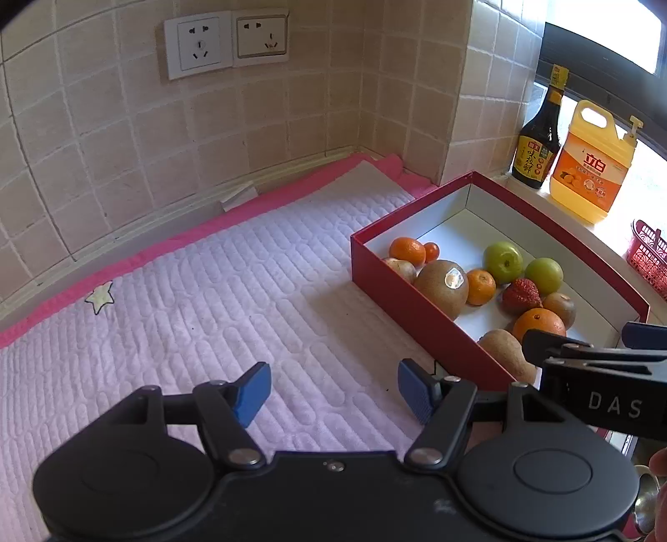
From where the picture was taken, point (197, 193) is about 40.6 centimetres away.
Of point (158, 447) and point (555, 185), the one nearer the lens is point (158, 447).
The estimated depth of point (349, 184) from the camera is 45.3 centimetres.
